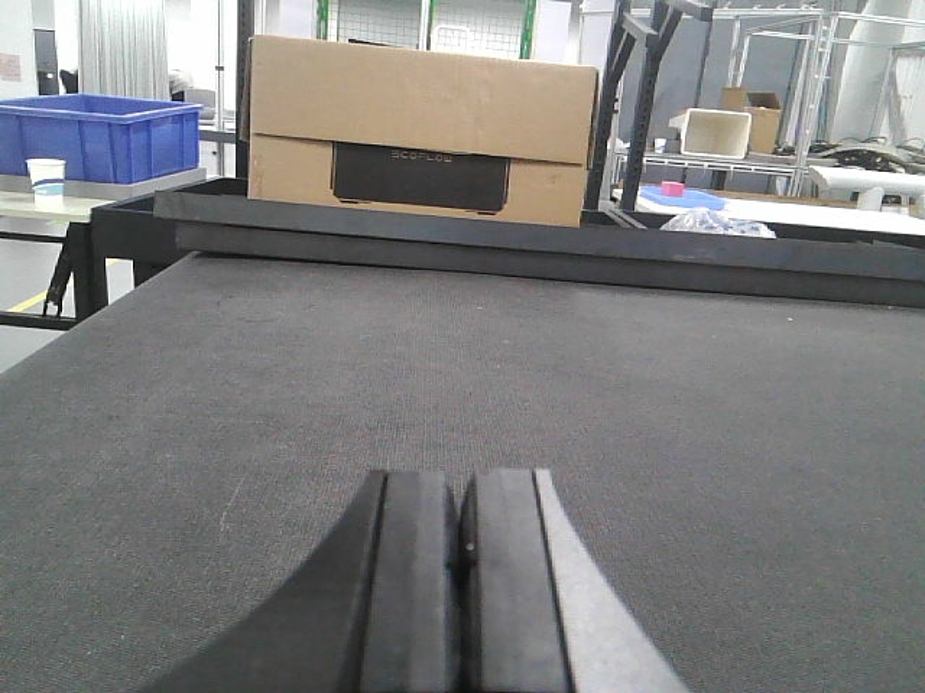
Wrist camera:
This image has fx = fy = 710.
What should the robot do to move the blue bin at pixel <100, 139> to where the belt at pixel <435, 361> is? Give the distances along the camera's left/right, up/down and forward/back. Answer in inches. Positive means left and down and forward. -> -27.8, 16.0, -32.3
Imagine the robot picked up the cardboard box at pixel <419, 129> and placed it at the blue bin at pixel <100, 139>. Would it have moved the object closer to the camera or farther from the camera? -> farther
To get the blue bin at pixel <100, 139> over to the cardboard box at pixel <419, 129>, would it have to go right or left in the image? -> right
In the robot's view, is the cardboard box at pixel <419, 129> wider than 4.6 inches? -> yes
